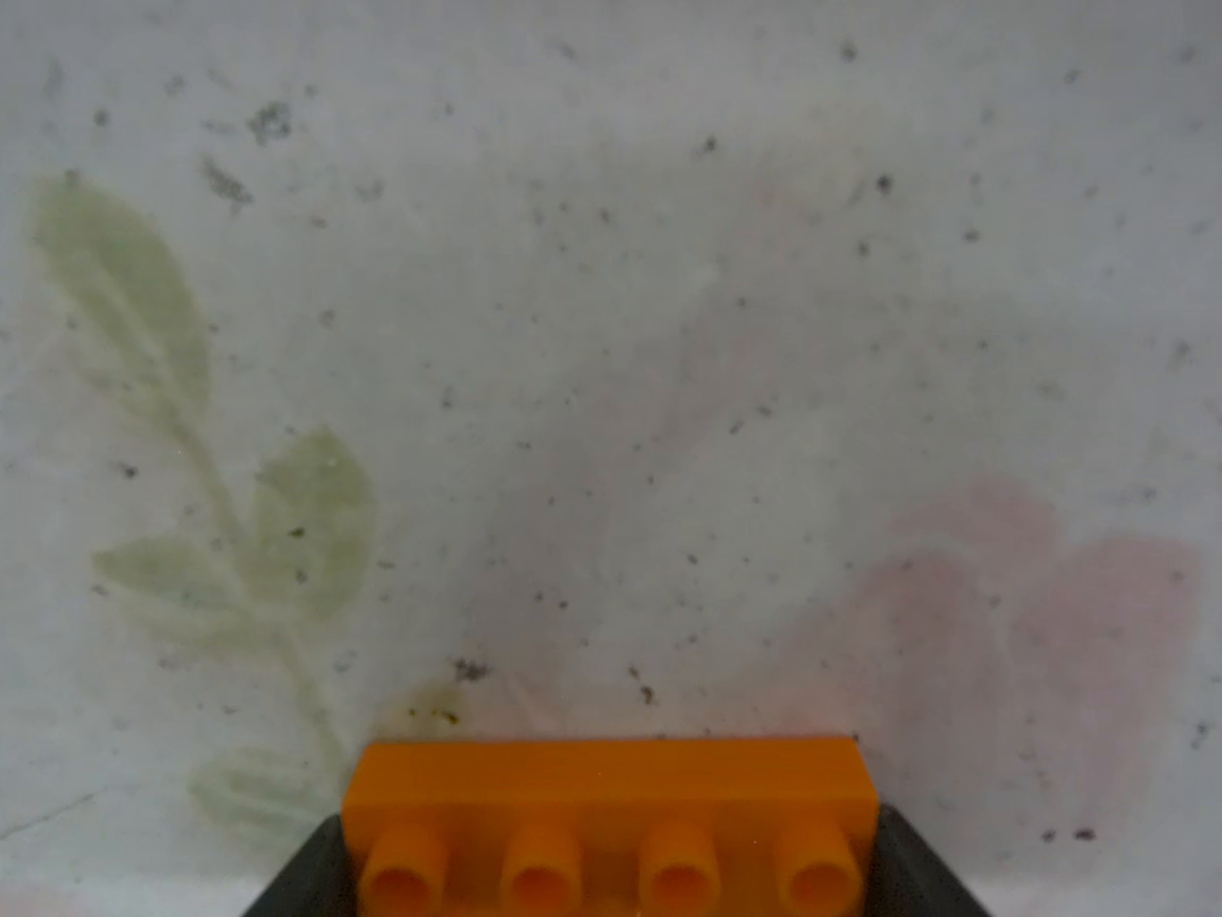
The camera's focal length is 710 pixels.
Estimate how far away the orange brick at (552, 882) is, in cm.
8.3
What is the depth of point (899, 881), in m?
0.08
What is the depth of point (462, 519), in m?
0.08
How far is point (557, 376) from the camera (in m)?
0.08
